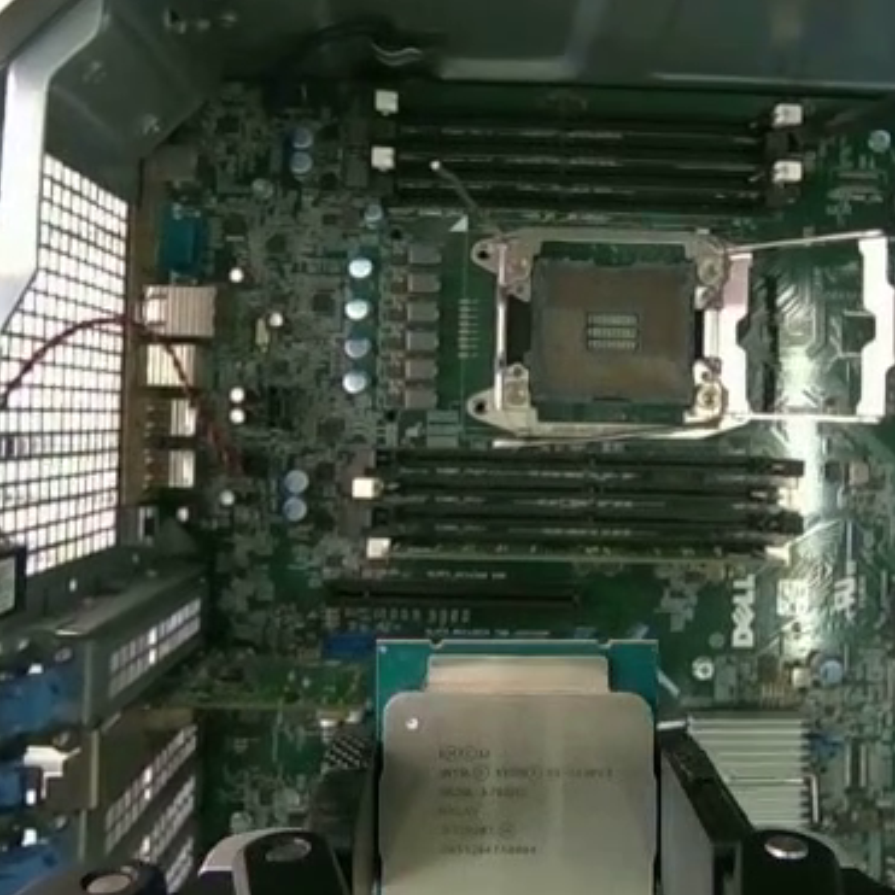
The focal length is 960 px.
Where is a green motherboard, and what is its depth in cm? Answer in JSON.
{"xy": [570, 363], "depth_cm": 34.6}
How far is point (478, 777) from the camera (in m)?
0.143
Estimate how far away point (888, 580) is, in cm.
34.6
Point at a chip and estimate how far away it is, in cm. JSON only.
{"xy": [613, 329], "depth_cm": 34.7}
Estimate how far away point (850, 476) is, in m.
0.345
